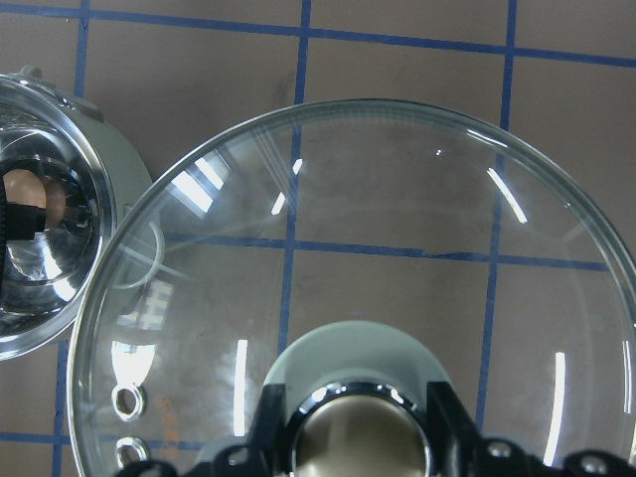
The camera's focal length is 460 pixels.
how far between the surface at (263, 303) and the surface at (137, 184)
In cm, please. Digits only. 18.0
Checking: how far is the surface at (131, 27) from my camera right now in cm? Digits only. 50.3
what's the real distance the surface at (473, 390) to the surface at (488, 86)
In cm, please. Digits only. 35.0
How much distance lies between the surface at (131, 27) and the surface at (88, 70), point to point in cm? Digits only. 6.6
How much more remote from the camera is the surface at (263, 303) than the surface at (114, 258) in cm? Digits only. 16.1
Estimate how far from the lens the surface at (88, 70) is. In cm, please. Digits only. 50.3
